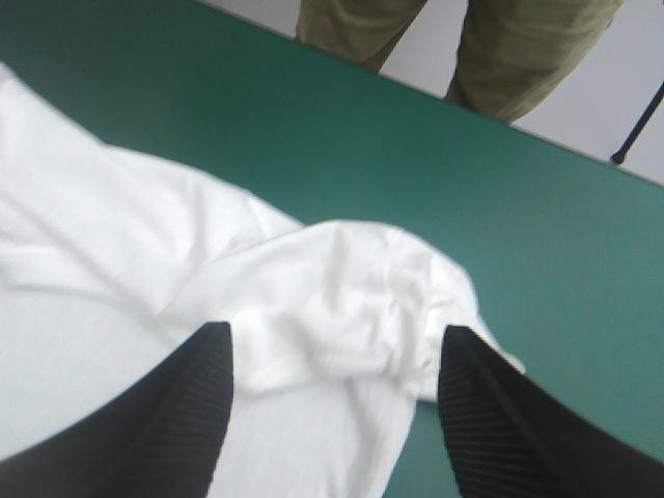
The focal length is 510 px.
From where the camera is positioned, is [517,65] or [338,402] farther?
[517,65]

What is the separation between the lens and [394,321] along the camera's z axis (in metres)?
0.316

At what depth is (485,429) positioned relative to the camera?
9.1 centimetres

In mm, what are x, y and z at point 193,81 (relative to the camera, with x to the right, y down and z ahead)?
(-109, -114, 408)

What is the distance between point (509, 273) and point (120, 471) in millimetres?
322

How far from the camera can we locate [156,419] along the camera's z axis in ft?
0.255

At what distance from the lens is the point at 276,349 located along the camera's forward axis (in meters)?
0.315

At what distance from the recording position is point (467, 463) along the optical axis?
0.332ft

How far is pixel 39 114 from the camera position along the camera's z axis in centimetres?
38.1

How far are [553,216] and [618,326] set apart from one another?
8.4cm

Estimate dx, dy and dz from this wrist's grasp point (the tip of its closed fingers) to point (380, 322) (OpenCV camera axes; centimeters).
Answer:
(2.9, 2.8, 19.6)

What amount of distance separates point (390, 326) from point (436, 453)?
77 mm

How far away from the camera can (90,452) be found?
0.223ft

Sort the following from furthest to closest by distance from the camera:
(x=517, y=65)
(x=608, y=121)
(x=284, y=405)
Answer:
(x=608, y=121) > (x=517, y=65) > (x=284, y=405)

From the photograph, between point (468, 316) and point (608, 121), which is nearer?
point (468, 316)

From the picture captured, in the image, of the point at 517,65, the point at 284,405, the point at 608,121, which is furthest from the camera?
the point at 608,121

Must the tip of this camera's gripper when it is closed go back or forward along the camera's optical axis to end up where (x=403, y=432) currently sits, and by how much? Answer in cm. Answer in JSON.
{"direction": "forward", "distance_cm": 17.9}

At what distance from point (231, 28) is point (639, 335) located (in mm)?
382

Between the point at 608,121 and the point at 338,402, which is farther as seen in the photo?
the point at 608,121

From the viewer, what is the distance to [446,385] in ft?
0.373

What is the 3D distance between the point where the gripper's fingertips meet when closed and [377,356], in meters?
0.197

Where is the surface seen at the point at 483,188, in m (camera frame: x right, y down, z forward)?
(0.112, -0.027, 0.378)

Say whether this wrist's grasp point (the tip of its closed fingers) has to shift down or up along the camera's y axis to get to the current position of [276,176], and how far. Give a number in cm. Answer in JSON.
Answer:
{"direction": "up", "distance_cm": 6.7}

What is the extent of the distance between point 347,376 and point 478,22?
42.4cm

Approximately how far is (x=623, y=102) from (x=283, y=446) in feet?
4.723

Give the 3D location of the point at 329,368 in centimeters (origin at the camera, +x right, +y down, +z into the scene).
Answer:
(-0.1, 8.8, 31.4)

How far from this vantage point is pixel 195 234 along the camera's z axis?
34.7 centimetres
